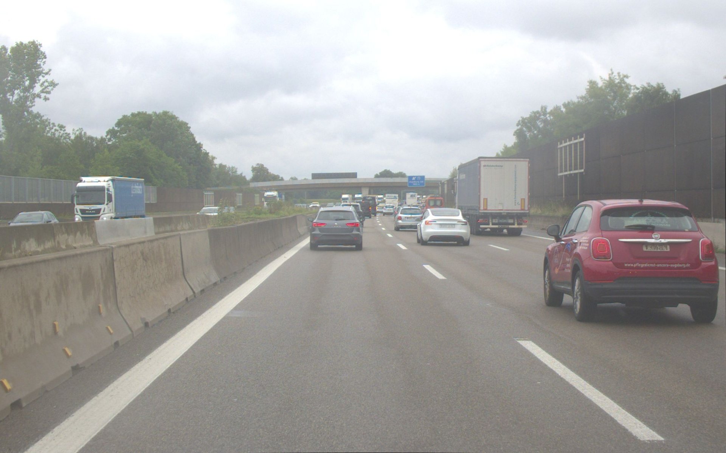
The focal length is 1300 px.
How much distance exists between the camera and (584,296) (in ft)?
58.2

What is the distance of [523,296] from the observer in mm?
20546

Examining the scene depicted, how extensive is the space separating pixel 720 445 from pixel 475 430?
1546 mm

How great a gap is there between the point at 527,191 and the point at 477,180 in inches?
99.9

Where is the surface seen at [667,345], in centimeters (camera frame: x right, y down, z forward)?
(321, 129, 1356)

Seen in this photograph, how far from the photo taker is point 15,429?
8.35 meters

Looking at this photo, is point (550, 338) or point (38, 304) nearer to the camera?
point (38, 304)

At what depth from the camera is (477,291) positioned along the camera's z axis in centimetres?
2158

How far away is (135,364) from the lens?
11.6 m

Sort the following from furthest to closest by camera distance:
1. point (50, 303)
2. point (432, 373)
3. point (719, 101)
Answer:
point (719, 101) > point (432, 373) > point (50, 303)

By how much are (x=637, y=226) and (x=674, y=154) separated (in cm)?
4691

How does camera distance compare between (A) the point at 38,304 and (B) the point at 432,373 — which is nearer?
(A) the point at 38,304

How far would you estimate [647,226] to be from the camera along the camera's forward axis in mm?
15030

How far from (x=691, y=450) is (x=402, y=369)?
13.0ft

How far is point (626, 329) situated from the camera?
50.0 ft

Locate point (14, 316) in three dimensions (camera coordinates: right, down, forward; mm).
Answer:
(-2520, 687, 9446)

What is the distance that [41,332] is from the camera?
10191 millimetres

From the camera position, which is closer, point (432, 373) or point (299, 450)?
point (299, 450)

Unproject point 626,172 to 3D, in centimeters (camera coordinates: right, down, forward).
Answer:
(1482, -273, 7211)

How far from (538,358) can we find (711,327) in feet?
14.3

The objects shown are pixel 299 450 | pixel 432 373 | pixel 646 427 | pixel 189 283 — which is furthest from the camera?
pixel 189 283

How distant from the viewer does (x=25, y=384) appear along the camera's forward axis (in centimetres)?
930

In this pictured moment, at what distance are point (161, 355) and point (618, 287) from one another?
5460mm
